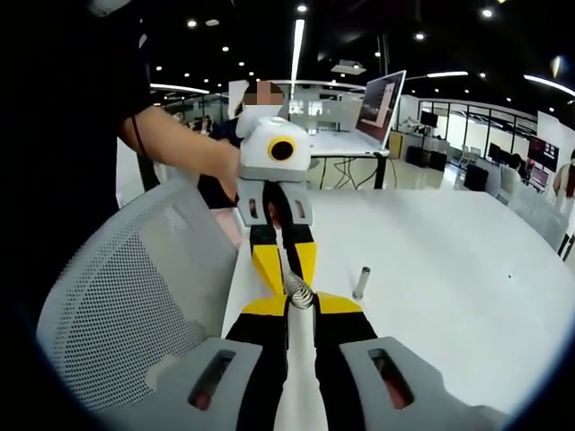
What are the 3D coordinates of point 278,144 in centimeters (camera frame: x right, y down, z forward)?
(-1.6, -6.5, 17.7)

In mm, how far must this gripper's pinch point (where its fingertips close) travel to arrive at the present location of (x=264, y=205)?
107

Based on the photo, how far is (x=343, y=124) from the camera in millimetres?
5157

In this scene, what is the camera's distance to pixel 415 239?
371 millimetres

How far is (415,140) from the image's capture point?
4.026 metres

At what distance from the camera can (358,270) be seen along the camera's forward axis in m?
0.301

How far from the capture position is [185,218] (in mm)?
246

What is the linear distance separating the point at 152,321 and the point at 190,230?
0.146m

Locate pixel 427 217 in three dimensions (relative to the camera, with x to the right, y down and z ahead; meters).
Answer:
(0.379, 0.019, 0.455)

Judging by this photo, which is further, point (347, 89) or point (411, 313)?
point (347, 89)

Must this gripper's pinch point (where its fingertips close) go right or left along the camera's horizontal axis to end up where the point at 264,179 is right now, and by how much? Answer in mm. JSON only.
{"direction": "left", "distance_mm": 38}

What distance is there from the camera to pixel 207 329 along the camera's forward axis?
7.91 inches

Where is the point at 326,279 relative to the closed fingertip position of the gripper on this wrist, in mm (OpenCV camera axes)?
(45, 47, 162)

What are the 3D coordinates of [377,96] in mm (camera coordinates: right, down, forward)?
(279, -391, 519)

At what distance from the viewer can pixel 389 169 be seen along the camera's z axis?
142.85 inches

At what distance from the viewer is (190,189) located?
272mm

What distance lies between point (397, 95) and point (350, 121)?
5459mm

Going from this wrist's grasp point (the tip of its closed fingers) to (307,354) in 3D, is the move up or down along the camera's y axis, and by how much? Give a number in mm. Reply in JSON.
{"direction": "down", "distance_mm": 107}

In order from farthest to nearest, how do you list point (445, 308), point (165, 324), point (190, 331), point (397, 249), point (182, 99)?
point (182, 99), point (397, 249), point (445, 308), point (190, 331), point (165, 324)

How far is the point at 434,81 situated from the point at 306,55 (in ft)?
12.299

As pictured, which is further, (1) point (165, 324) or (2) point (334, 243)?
(2) point (334, 243)

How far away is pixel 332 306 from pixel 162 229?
0.736 ft

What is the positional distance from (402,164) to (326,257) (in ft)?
15.829

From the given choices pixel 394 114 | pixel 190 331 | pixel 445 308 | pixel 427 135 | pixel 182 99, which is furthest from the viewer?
pixel 182 99

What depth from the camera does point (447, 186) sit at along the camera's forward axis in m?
3.055

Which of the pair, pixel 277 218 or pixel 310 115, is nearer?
pixel 277 218

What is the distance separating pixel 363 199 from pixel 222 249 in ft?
1.383
